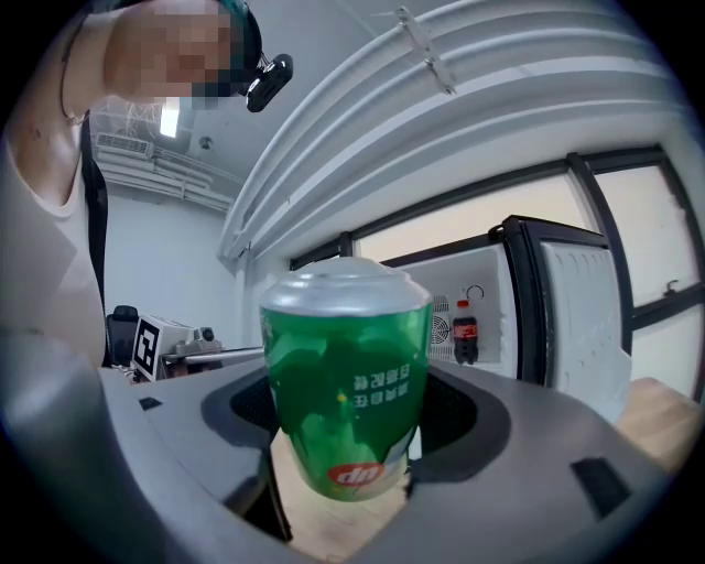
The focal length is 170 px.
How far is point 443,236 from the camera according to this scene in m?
0.939

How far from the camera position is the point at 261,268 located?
2.034m

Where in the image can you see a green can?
(346,386)

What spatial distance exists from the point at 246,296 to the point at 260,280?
37.2 centimetres

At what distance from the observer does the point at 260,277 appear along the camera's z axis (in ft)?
6.630

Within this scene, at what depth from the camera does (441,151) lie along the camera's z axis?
2.141ft

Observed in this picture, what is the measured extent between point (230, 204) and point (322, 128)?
2114 millimetres

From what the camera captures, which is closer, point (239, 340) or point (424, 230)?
point (424, 230)

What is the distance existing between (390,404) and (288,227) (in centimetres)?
181.2

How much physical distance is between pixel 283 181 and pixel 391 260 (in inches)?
42.15

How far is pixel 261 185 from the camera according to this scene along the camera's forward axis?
1001mm

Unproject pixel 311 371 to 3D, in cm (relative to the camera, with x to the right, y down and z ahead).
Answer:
(-1.6, 3.4, 5.5)

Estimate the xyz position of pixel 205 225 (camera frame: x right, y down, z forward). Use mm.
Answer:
(-2204, -788, 1930)

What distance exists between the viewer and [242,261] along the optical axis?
209.5cm

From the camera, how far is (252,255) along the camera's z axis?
221.4 centimetres

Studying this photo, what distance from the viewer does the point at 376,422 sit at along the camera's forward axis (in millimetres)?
57

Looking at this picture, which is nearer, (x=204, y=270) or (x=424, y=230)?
(x=424, y=230)

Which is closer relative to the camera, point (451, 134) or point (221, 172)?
point (451, 134)
